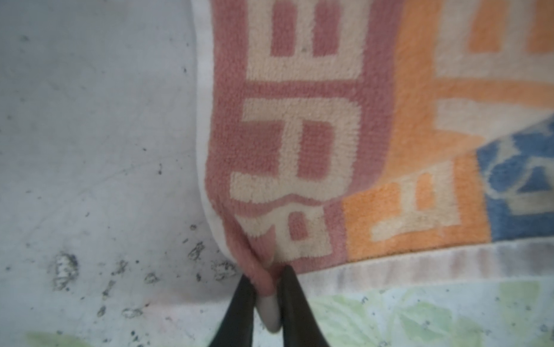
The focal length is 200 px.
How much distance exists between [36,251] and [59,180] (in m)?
0.03

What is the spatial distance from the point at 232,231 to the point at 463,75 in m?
0.10

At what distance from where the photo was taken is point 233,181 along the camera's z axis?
0.08m

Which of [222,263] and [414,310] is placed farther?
[414,310]

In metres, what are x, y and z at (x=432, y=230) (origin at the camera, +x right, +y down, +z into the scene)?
(0.071, 0.024, 0.097)

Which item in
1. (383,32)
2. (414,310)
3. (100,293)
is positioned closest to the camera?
(383,32)

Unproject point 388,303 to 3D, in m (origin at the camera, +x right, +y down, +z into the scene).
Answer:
(0.060, 0.065, 0.113)

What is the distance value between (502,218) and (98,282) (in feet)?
0.60

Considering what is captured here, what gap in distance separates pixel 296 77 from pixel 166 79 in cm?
5.0

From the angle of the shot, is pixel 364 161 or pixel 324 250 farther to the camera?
pixel 324 250

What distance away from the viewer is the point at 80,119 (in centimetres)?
7.5

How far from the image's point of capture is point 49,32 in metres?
0.07

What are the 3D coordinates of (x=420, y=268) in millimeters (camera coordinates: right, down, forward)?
(70, 43, 103)

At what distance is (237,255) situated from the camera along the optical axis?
0.09 metres

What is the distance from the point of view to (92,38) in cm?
6.9

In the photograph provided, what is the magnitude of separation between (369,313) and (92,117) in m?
0.16

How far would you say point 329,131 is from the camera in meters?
0.07

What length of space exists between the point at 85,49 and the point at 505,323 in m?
0.25

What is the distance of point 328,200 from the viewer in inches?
3.46

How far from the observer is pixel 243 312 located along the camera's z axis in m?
0.07

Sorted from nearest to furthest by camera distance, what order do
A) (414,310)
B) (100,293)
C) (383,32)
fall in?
(383,32) < (100,293) < (414,310)

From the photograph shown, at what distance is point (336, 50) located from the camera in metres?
0.07

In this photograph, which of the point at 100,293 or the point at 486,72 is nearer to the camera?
the point at 486,72
